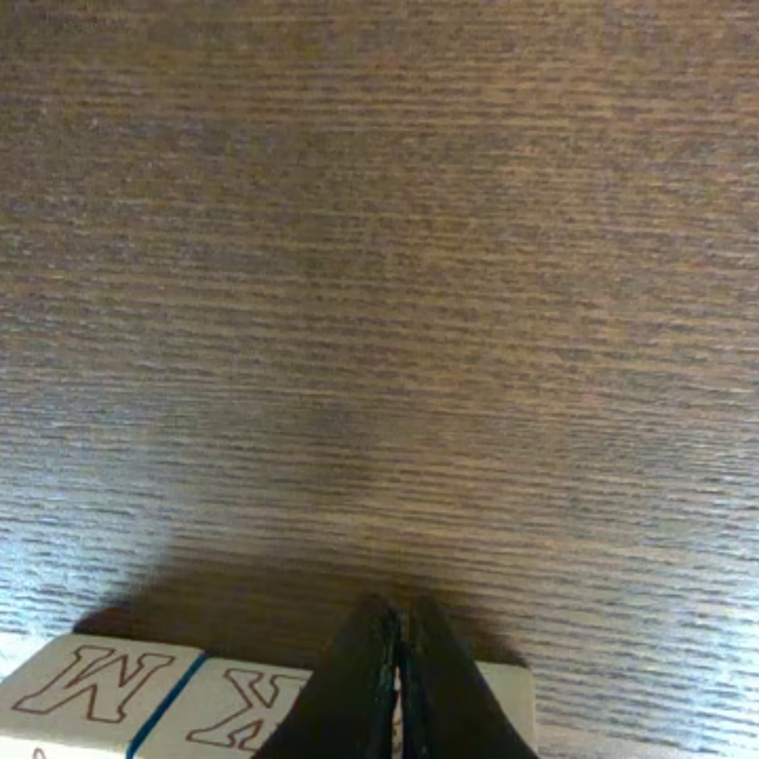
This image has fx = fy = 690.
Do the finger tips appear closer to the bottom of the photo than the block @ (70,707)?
no

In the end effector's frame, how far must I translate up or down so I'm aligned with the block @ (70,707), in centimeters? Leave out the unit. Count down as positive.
2.5

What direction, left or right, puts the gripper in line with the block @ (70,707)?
left

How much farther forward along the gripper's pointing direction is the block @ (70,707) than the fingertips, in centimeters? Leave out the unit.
0.7

